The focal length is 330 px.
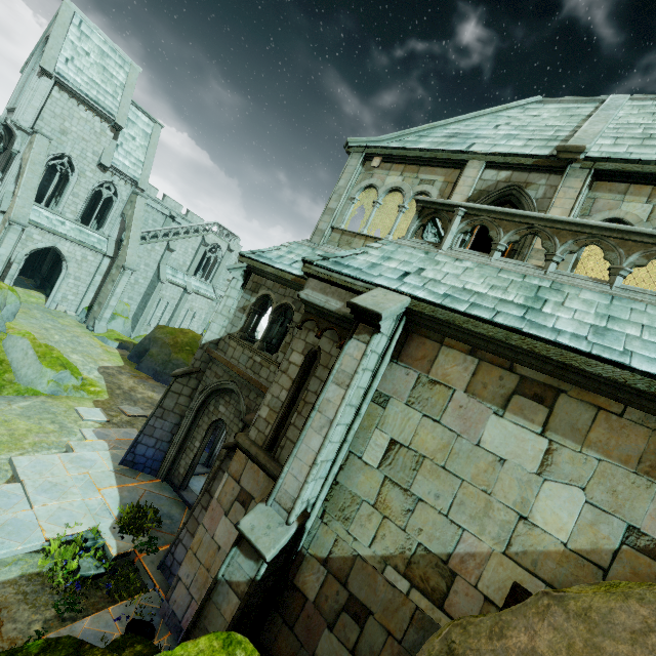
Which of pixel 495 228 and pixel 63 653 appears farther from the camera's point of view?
pixel 495 228

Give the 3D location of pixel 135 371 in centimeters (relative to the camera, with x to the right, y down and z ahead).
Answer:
(-1273, 288, 2172)

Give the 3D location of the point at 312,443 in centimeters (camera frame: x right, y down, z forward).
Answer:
(-28, 202, 575)

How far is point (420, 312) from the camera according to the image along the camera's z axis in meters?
5.84

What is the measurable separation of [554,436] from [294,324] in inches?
286

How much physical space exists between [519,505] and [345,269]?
5.00 meters

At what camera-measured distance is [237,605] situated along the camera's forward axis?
5230 millimetres

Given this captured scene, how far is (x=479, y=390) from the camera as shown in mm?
5355

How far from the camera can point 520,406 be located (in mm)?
5023

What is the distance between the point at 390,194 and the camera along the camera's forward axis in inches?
444

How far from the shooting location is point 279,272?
10.8m

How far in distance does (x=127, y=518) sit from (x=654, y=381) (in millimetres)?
11965

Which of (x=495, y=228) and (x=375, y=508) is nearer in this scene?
(x=375, y=508)

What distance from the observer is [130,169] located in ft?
91.4

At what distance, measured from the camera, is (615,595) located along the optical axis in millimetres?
2900

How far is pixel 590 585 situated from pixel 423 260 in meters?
5.45

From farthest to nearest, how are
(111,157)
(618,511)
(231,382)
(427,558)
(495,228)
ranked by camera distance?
(111,157)
(231,382)
(495,228)
(427,558)
(618,511)

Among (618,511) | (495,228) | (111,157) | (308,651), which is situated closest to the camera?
(618,511)

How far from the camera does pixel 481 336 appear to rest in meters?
5.31

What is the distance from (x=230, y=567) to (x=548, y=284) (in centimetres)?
734

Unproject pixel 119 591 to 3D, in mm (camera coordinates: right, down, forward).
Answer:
(-4787, 6057, 7527)

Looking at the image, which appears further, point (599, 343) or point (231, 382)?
point (231, 382)

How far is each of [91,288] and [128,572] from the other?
26.9 meters
